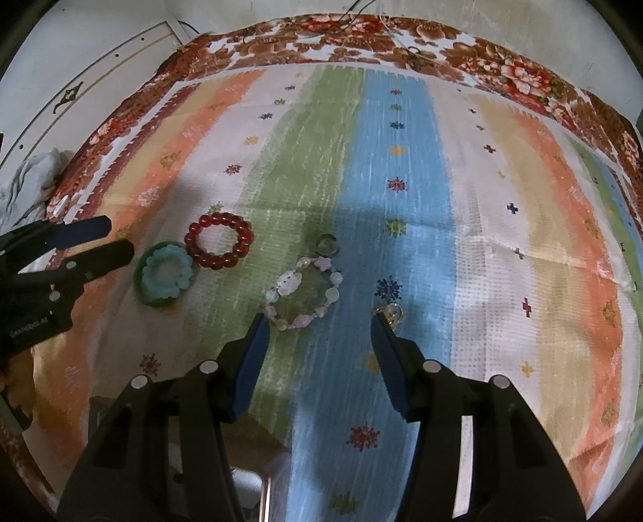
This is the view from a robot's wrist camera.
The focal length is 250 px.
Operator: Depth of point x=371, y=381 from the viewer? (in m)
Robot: 0.162 m
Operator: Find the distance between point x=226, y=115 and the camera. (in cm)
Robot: 34.3 cm
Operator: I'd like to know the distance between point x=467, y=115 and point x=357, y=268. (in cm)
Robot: 34.7 cm
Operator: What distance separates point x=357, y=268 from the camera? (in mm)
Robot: 204 mm
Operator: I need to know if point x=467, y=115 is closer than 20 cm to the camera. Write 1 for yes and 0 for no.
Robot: 0
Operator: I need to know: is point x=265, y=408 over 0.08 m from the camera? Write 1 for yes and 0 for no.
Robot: 1
